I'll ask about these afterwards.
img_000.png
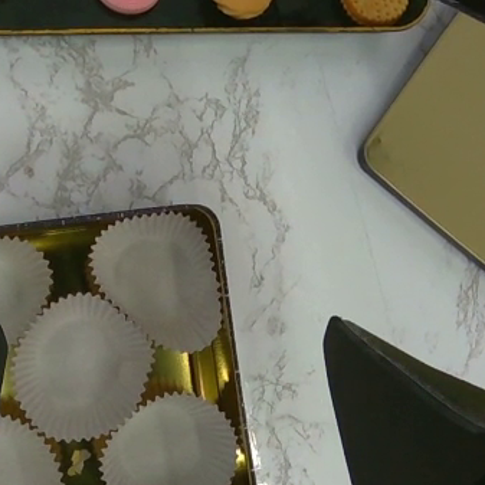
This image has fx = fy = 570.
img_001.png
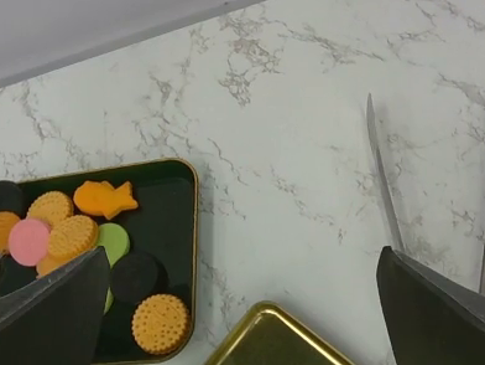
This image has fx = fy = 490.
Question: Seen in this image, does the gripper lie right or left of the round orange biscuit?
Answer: right

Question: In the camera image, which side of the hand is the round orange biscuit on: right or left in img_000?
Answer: right

